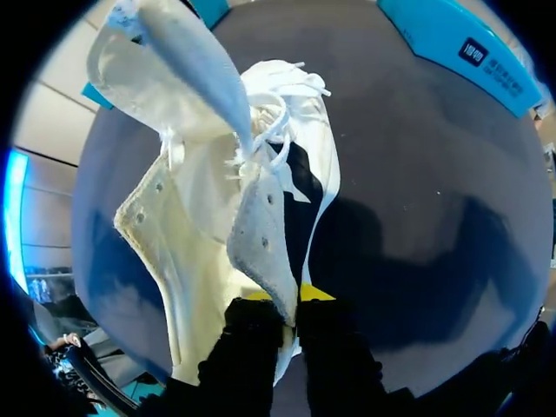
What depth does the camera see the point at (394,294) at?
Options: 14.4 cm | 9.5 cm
14.4 cm
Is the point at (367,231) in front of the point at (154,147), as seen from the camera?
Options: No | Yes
Yes
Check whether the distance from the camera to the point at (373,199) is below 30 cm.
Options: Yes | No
Yes
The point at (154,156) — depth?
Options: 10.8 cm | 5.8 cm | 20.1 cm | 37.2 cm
20.1 cm
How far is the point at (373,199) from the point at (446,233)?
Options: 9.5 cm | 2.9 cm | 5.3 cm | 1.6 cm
9.5 cm
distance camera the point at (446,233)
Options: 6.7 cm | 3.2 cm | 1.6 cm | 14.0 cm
14.0 cm
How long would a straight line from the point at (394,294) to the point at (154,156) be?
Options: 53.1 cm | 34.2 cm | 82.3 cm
34.2 cm
